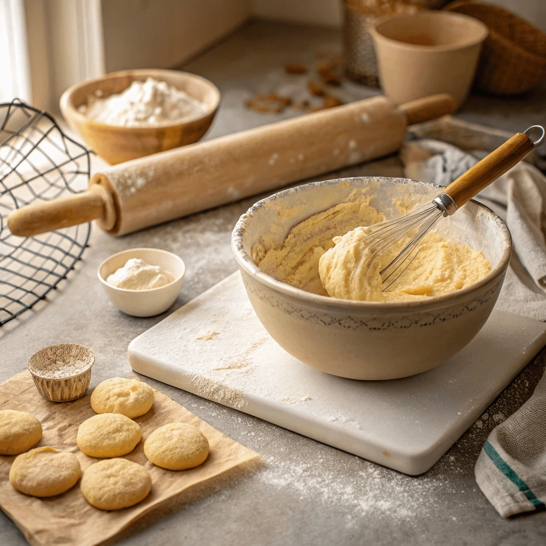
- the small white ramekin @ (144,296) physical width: 0.067m
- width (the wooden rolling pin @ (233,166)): 0.065m
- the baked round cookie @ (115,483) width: 0.047m
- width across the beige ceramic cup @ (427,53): 0.126m
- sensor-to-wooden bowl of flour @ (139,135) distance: 1.016m
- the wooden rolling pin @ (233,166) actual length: 0.461m
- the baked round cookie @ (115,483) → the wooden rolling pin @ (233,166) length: 0.422m
